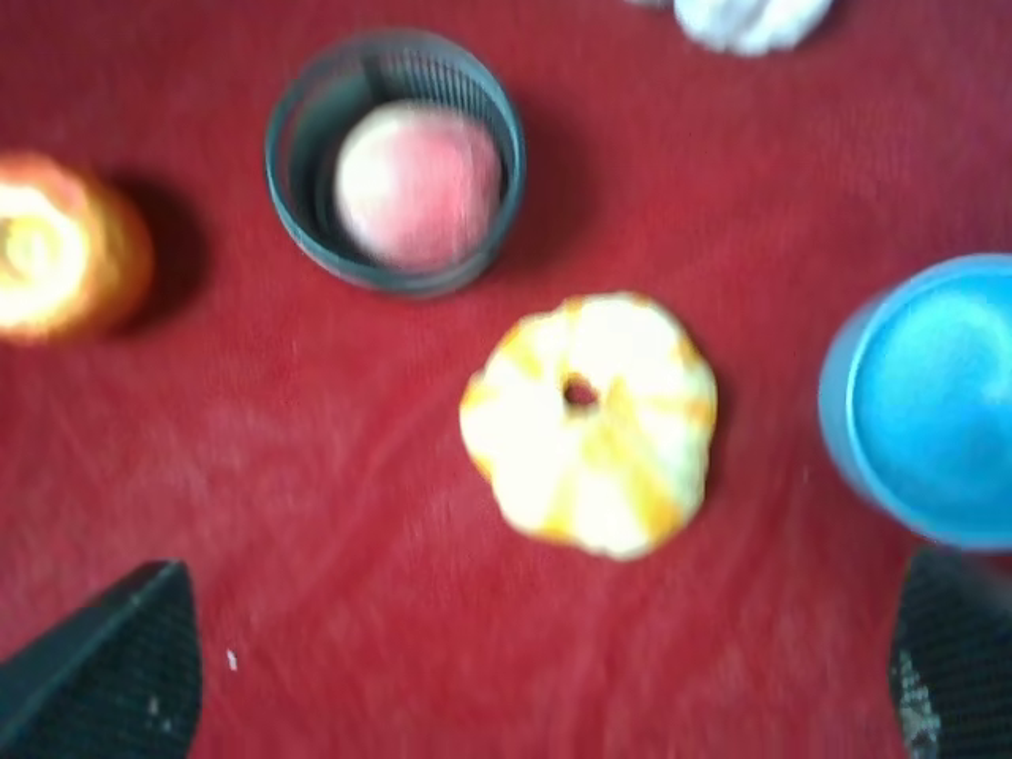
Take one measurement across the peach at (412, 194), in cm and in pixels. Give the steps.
Actual span ≈ 6.6 cm
Edge pixels: (385, 263), (447, 107)
Span in the image = √((447 - 385)² + (263 - 107)²) = 168 px
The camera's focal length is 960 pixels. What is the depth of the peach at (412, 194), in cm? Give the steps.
Depth = focal length × actual span / span in the image = 960 × 6.6 / 168 = 37.7 cm
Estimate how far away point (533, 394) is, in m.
0.406
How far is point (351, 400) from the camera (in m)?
0.428
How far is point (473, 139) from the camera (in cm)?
36.4
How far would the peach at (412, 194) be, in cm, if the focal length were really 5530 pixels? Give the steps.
Depth = focal length × actual span / span in the image = 5530 × 6.6 / 168 = 217.2 cm
